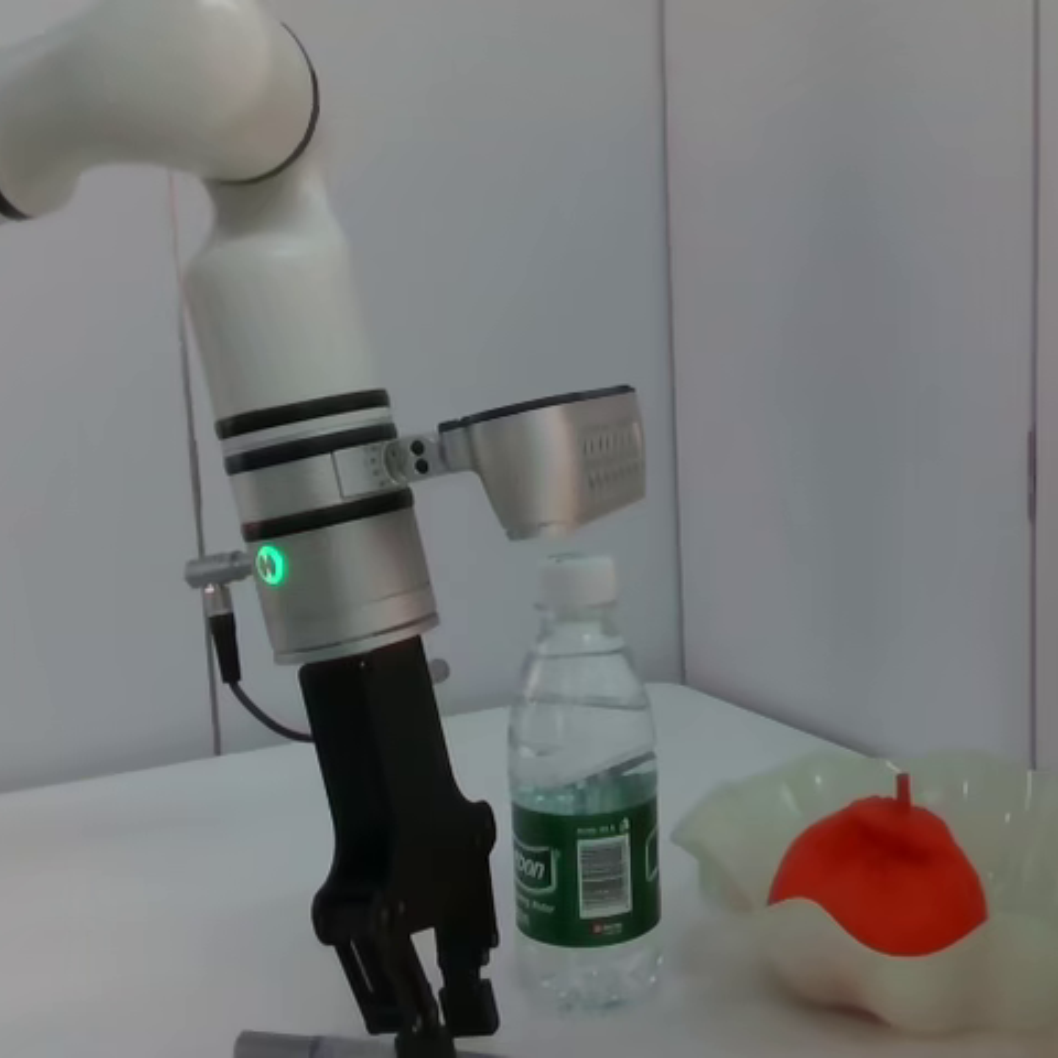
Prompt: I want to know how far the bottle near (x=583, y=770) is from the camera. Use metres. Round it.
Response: Around 0.52m.

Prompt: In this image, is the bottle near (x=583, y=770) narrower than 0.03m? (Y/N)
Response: N.

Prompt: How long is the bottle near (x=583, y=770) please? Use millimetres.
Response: Around 180mm.

